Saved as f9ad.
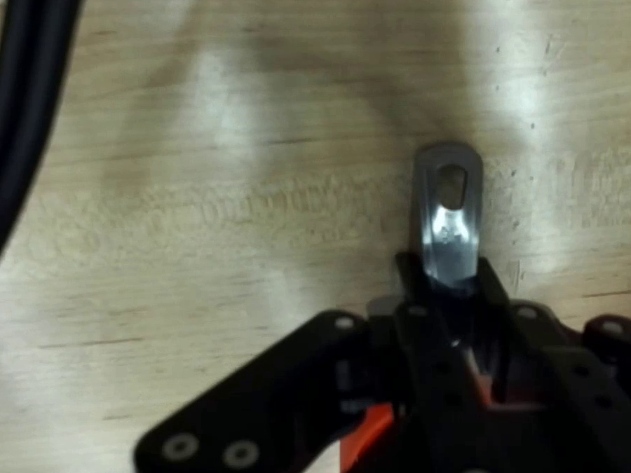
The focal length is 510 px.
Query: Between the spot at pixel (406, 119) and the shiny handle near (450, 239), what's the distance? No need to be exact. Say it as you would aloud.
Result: Four centimetres.
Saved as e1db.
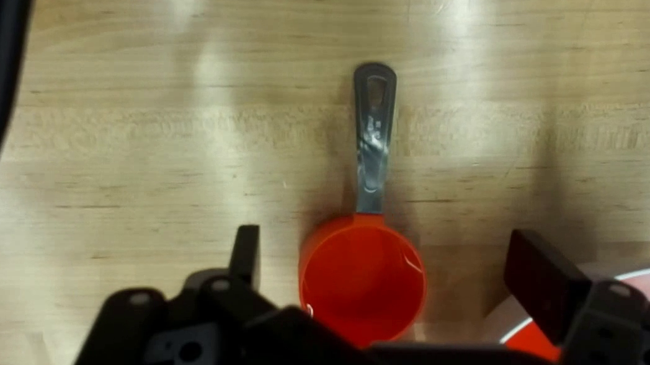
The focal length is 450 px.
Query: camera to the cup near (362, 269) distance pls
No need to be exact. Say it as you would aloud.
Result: Twenty-three centimetres.
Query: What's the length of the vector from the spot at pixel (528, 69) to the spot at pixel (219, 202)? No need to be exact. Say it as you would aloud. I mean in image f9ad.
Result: Ten centimetres.
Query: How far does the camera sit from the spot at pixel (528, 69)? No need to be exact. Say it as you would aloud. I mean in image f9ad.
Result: Fifteen centimetres.
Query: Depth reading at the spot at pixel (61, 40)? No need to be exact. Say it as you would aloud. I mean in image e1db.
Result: Twenty-one centimetres.
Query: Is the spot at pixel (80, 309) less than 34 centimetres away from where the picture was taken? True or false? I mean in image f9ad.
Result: True.
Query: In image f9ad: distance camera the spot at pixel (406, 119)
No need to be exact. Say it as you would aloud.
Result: Fifteen centimetres.
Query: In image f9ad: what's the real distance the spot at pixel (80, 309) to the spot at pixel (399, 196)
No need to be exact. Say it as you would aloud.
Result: Eleven centimetres.
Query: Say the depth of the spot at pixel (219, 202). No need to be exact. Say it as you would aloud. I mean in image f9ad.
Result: Sixteen centimetres.
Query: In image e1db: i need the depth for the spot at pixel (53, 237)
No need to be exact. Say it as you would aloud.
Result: Twenty-four centimetres.
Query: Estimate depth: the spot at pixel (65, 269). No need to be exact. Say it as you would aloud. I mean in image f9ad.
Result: Seventeen centimetres.
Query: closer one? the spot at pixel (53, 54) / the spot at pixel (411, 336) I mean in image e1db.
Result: The spot at pixel (53, 54).
